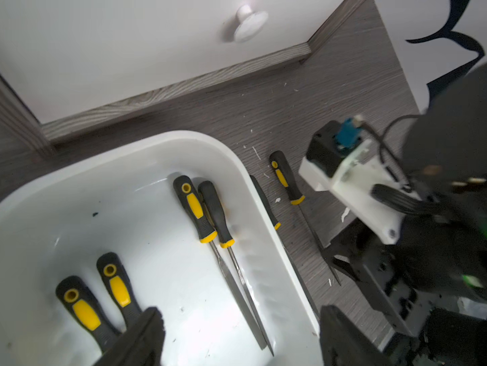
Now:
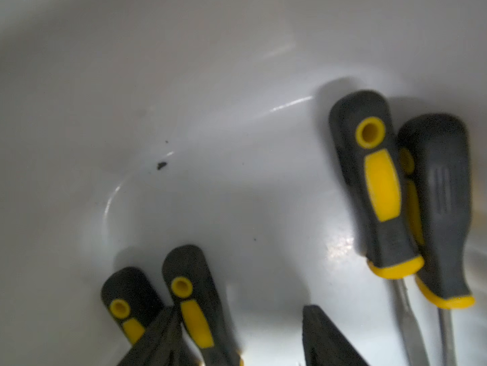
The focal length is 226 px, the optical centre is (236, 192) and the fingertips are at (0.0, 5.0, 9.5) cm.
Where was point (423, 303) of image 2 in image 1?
[222, 250]
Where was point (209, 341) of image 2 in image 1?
[128, 299]
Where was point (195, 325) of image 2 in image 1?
[118, 291]
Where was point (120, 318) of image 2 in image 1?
[71, 302]
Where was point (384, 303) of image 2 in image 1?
[210, 256]
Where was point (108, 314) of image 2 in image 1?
[61, 302]
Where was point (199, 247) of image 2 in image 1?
[115, 252]
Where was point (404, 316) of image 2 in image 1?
[219, 260]
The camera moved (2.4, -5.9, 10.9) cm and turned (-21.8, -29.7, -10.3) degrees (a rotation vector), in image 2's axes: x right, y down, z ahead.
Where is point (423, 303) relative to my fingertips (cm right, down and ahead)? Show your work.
Same point in image 1: (222, 250)
Lens distortion: small
With the camera's turn undone = (222, 250) rotated by (21.8, 29.7, 10.3) degrees = (343, 170)
Disparity in y = 170 - 303 = -133 px
Pixels from centre = 170 - 192 = -22 px
Depth = (focal length * move down - pixels from centre * move ahead) / disparity = (226 * (-5.9) - (-22) * 10.9) / (-133) = (-1333.4 - (-239.8)) / (-133) = -1093.6 / (-133) = 8.2 cm
Right of the camera ≈ 6.8 cm
Down from the camera ≈ 3.8 cm
From the fingertips = (right, down, depth) - fingertips = (6.8, 3.8, 8.2) - (0.0, 5.0, 9.5) = (6.8, -1.2, -1.3) cm
Between the fingers? no
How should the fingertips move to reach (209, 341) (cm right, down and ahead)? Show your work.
Same point in image 1: (128, 299)
Lens distortion: small
With the camera's turn undone = (128, 299) rotated by (21.8, 29.7, 10.3) degrees = (249, 192)
Disparity in y = 192 - 341 = -149 px
Pixels from centre = 192 - 192 = 0 px
Depth = (focal length * move down - pixels from centre * move ahead) / disparity = (226 * (-5.9) - 0 * 10.9) / (-149) = (-1333.4 - 0) / (-149) = -1333.4 / (-149) = 8.9 cm
Right of the camera ≈ -1.1 cm
Down from the camera ≈ 5.5 cm
From the fingertips = (right, down, depth) - fingertips = (-1.1, 5.5, 8.9) - (0.0, 5.0, 9.5) = (-1.1, 0.5, -0.6) cm
Between the fingers? yes
